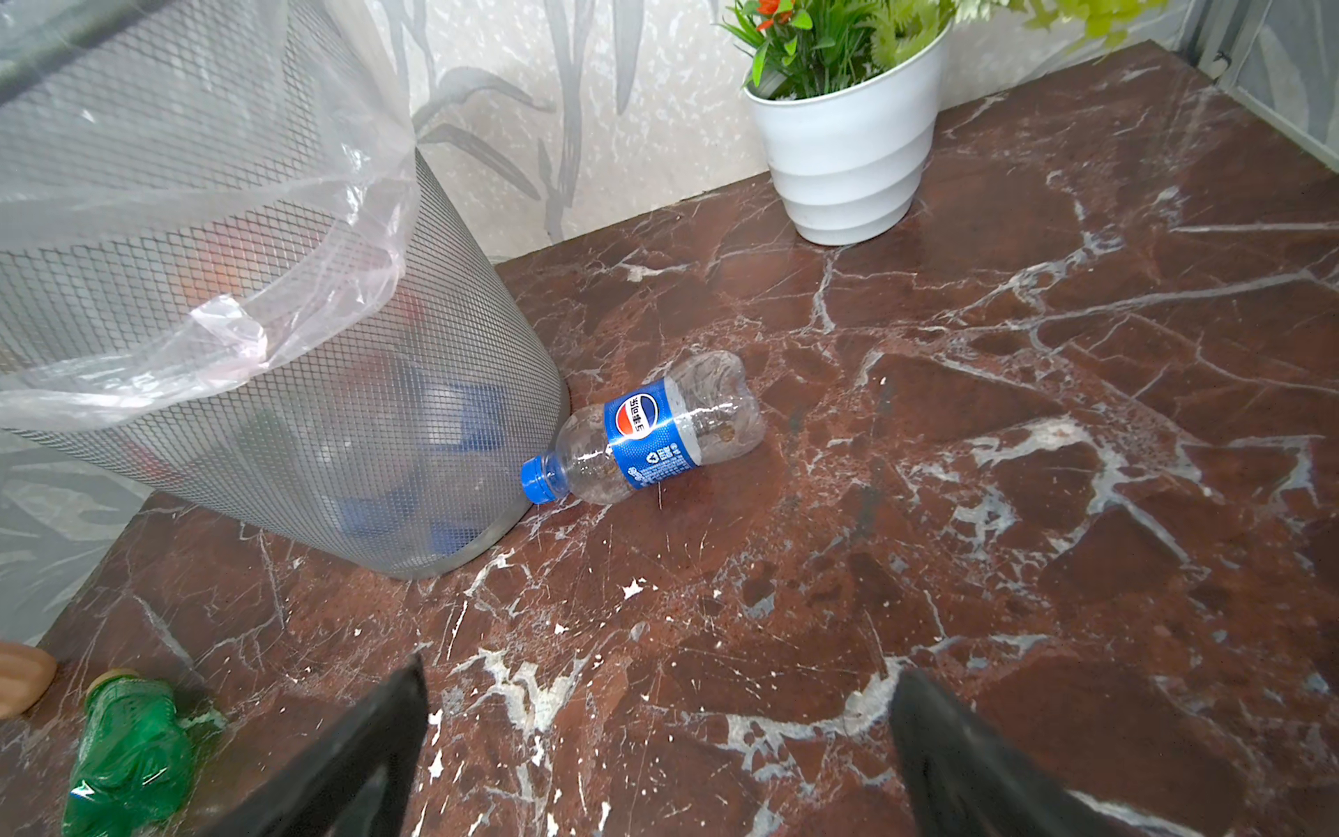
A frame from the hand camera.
When the green bottle at [137, 757] and the blue-labelled bottle at [690, 423] are slid together sideways, which edge of the blue-labelled bottle at [690, 423] makes contact, left or right?
left
Rejecting the object shown higher in the frame, which of the blue-labelled bottle at [690, 423] or the green bottle at [137, 757] would be chosen?
the green bottle
If the blue-labelled bottle at [690, 423] is towed to the right on screen, is it being pulled toward the green bottle at [137, 757]?
no
